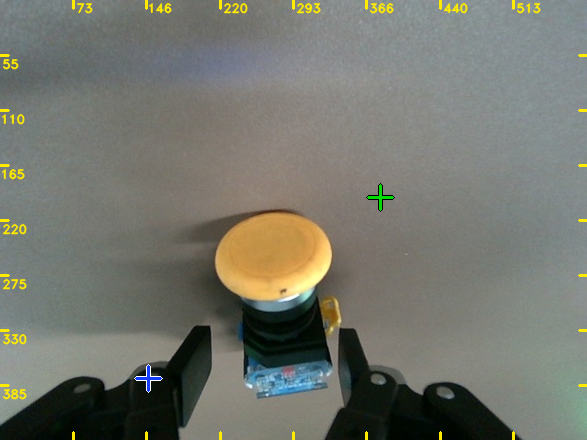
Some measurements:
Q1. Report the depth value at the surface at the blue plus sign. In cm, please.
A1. 11.3 cm

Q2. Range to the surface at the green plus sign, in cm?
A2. 13.2 cm

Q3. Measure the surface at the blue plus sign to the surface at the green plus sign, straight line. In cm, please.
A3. 10.0 cm

